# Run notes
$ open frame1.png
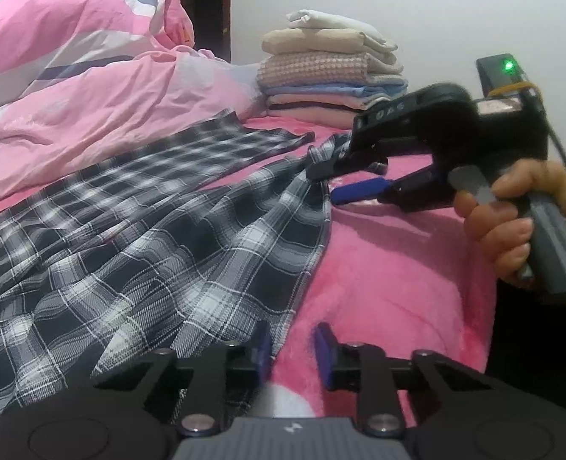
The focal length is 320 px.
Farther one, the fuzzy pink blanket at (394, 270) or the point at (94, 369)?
the fuzzy pink blanket at (394, 270)
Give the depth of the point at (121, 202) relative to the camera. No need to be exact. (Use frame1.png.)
33 cm
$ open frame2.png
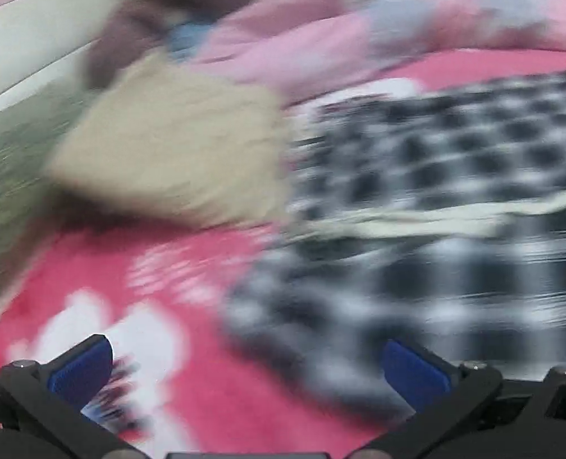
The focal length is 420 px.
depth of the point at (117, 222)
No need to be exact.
50 cm
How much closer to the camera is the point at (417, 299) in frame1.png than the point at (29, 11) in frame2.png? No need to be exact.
64 cm
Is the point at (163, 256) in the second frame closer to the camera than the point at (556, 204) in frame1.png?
no
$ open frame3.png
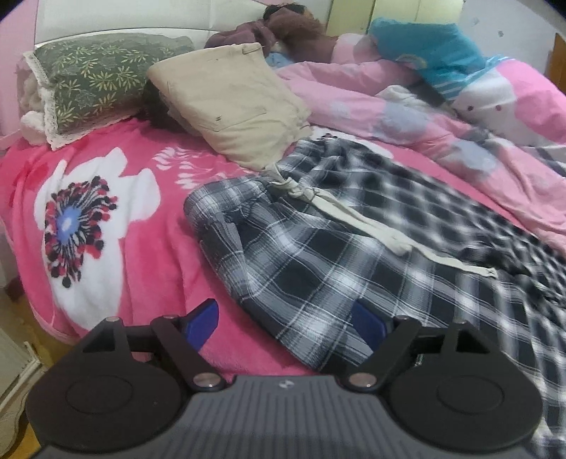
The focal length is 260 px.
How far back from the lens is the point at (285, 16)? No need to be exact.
78 cm
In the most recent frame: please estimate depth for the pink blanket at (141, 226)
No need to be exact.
22 cm
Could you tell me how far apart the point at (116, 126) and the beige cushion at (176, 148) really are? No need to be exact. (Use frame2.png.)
8 cm
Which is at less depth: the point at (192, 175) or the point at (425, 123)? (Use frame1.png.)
the point at (425, 123)
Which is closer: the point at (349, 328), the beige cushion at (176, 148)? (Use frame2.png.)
the point at (349, 328)
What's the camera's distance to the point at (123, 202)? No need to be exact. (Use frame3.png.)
24 cm
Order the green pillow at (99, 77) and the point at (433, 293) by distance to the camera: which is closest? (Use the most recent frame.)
the point at (433, 293)
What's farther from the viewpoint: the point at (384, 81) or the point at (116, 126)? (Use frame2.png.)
the point at (384, 81)
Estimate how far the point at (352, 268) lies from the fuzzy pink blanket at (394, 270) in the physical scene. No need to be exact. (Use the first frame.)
3 cm
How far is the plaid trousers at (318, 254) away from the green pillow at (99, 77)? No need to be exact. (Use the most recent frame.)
47 cm
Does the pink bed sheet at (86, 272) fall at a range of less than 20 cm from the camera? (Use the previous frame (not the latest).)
no
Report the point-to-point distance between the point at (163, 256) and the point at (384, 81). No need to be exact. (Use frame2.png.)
45 cm
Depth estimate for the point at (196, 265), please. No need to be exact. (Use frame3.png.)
19 cm
